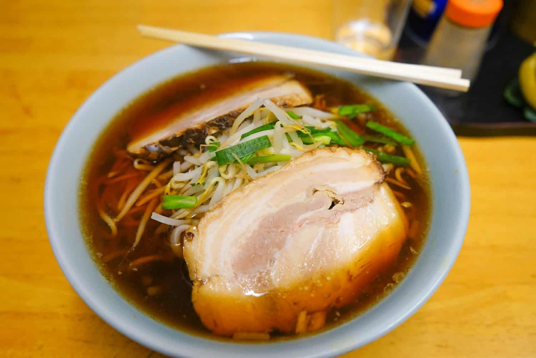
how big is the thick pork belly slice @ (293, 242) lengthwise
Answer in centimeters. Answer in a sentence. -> End to end, the thick pork belly slice @ (293, 242) spans about 10.6 cm.
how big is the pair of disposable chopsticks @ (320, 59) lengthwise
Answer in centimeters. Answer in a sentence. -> End to end, the pair of disposable chopsticks @ (320, 59) spans about 19.6 cm.
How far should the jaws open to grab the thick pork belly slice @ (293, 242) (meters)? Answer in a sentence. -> The thick pork belly slice @ (293, 242) measures 0.069 m across.
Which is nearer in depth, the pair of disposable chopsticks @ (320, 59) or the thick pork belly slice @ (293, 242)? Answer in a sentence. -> Checking the pair of disposable chopsticks @ (320, 59) against the thick pork belly slice @ (293, 242), the one with less depth is the thick pork belly slice.
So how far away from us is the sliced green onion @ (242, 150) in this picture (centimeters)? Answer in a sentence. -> Seen from the camera, the sliced green onion @ (242, 150) lies at a depth of 25.7 cm.
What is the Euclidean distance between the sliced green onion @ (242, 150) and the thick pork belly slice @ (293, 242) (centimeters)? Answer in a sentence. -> Taking depth into account, the sliced green onion @ (242, 150) and the thick pork belly slice @ (293, 242) are 5.4 cm apart.
